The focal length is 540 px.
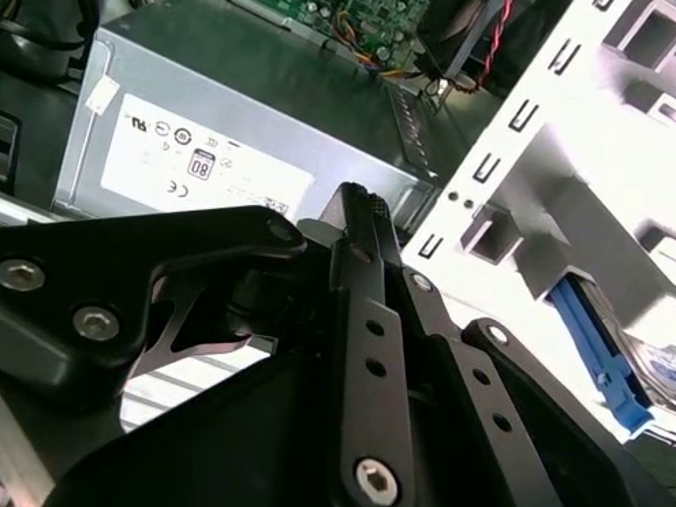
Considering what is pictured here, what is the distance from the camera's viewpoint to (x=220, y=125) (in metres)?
0.205

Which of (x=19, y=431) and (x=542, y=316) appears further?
(x=542, y=316)

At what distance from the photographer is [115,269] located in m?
0.083

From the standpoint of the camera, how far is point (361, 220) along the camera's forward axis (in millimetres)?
140

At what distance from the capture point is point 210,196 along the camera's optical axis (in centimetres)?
22.0

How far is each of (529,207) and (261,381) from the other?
1.150 feet

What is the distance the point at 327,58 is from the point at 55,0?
0.549 ft

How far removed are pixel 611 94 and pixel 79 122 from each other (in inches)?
12.42

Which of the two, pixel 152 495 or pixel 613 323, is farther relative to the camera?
pixel 613 323

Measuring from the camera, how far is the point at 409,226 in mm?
225

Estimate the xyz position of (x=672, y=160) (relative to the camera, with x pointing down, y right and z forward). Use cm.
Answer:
(-6.3, 22.8, 37.4)

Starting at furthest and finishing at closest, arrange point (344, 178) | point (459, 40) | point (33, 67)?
point (33, 67) > point (344, 178) > point (459, 40)

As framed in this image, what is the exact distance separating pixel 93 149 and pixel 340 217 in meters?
0.121

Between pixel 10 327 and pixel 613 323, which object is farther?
pixel 613 323

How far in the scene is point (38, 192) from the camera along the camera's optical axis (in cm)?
23.0

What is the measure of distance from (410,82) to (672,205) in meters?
0.214

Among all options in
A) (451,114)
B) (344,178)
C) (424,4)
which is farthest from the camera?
(424,4)

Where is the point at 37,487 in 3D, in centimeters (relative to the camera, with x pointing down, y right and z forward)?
(2.8, -3.6, 6.3)

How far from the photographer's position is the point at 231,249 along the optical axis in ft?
0.334

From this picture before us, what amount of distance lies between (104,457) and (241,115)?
0.161m

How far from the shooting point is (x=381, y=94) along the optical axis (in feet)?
0.996

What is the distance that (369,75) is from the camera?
328mm

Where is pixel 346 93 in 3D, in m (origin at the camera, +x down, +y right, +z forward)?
(-0.080, 0.004, 0.271)
